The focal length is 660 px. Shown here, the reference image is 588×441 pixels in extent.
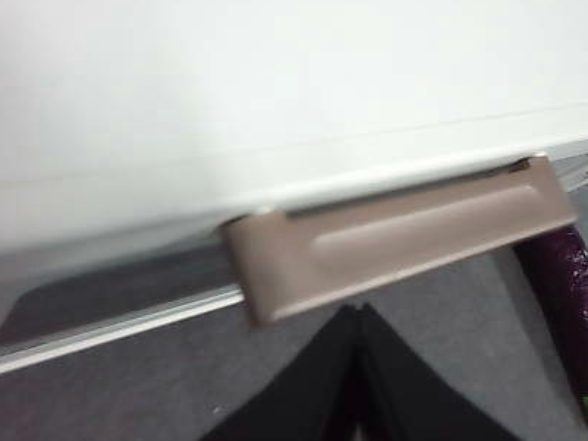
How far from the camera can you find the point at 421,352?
41.3 cm

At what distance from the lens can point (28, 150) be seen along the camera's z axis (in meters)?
0.138

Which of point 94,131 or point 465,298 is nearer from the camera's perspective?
point 94,131

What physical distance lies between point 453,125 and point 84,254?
113 mm

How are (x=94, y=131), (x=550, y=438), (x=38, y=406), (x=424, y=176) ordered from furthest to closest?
1. (x=550, y=438)
2. (x=38, y=406)
3. (x=424, y=176)
4. (x=94, y=131)

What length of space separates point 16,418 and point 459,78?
9.29 inches

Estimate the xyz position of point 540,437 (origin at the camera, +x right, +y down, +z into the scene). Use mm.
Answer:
(162, 143, 433)

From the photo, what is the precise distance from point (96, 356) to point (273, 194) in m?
0.199

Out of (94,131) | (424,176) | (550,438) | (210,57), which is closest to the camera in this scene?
(94,131)

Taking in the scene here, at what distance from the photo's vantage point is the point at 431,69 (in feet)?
0.669

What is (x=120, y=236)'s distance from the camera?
14.8 centimetres

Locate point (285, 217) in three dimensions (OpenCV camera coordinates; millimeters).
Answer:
(-2, -1, 176)

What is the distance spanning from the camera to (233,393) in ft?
1.153

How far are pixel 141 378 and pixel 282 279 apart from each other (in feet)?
0.617

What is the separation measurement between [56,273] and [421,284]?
305 mm

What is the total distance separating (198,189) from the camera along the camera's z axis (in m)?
0.153

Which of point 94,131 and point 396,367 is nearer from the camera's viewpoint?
point 396,367

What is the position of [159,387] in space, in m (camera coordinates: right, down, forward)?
(-0.065, 0.081, 0.336)

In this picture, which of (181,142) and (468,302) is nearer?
(181,142)

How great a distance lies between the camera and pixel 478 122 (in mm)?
207

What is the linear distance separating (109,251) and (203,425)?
0.669ft

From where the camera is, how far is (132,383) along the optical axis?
13.03 inches

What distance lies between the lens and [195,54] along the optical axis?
16.5 centimetres
